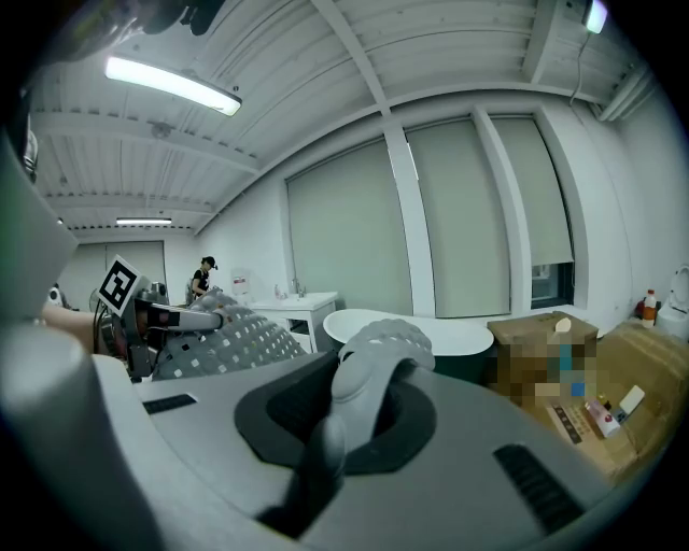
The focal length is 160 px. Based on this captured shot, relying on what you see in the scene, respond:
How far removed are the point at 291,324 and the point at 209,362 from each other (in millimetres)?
1538

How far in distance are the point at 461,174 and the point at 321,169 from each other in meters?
1.664

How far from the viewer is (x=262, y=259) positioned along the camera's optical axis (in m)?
2.353

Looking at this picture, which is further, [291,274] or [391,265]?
[291,274]

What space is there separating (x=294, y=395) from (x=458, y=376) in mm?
1166

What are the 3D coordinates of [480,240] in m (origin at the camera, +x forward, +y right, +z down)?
(1.262, 1.285, -0.308)

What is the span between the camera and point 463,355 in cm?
74.2

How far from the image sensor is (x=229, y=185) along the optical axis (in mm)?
2373

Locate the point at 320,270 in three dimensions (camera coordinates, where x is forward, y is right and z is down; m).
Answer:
(2.064, -0.314, -0.030)

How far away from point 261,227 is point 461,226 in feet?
8.604

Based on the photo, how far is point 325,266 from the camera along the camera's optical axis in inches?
79.60

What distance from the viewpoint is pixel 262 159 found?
193.6 centimetres

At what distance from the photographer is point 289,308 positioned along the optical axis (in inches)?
59.77

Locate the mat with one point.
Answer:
(243, 341)

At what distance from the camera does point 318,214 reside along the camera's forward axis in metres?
2.015

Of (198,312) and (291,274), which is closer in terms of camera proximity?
(198,312)

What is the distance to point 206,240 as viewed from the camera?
3.498 m
